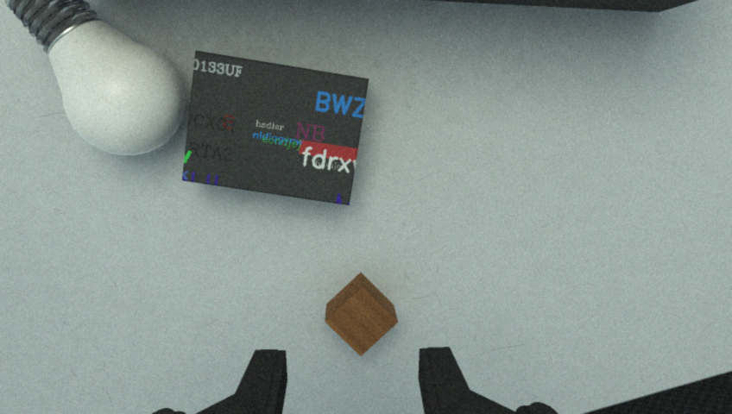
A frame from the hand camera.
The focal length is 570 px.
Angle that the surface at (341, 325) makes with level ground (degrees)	0
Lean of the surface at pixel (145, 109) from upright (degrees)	51
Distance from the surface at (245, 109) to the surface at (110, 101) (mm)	51
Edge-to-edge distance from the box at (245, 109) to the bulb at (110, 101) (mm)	4
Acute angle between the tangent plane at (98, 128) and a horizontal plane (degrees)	32
